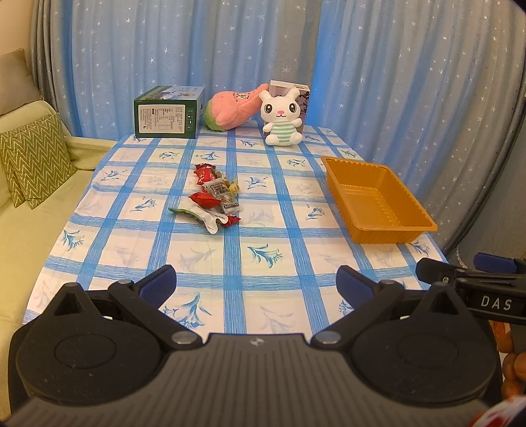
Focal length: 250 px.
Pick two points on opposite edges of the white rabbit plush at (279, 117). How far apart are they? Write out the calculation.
Actual span ≈ 11.4 cm
Edges: (263, 119), (299, 115)
Span in pixels = √((299 - 263)² + (119 - 115)²) = 36 px
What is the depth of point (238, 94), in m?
0.808
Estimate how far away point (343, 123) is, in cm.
100.6
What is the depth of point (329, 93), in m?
0.955
